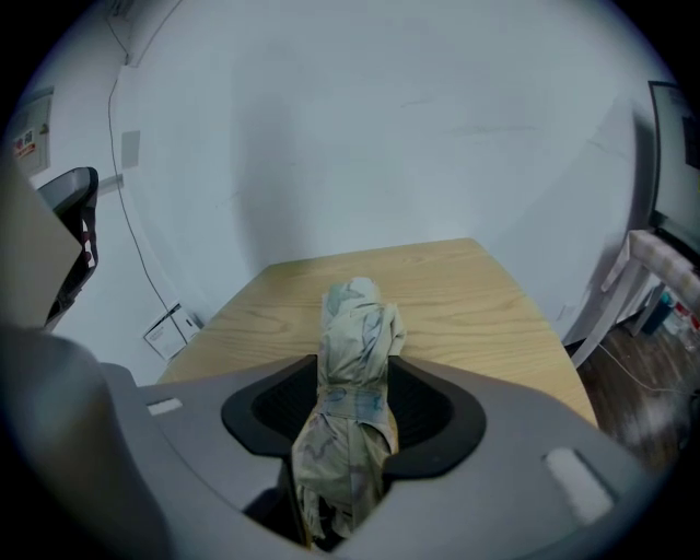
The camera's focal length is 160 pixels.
sensor-to-table located at (x=459, y=284) distance (centimetres): 22.4
depth order point (x=299, y=343) vs point (x=269, y=176) - farther: point (x=269, y=176)
viewer distance to point (x=463, y=243) (centimetres): 32.4
